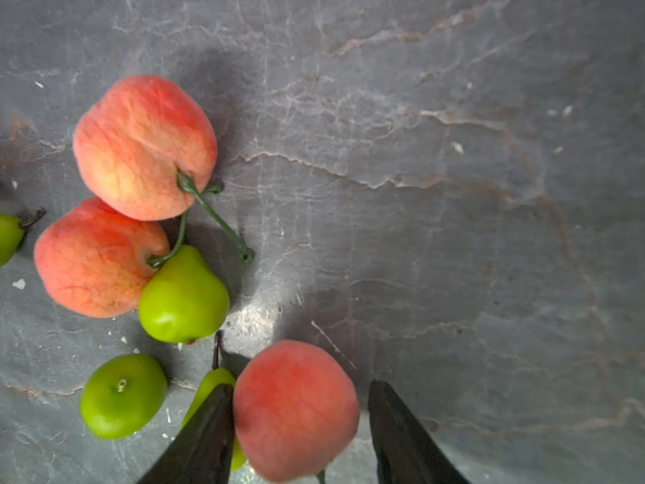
Input: From the camera's viewpoint, on which side of the peach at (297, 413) is the glossy green pear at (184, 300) not located: right or left?
Output: right
Input: If the image's left-right axis were kept as is, which side of the peach would the glossy green pear be on: left or right?
Output: left
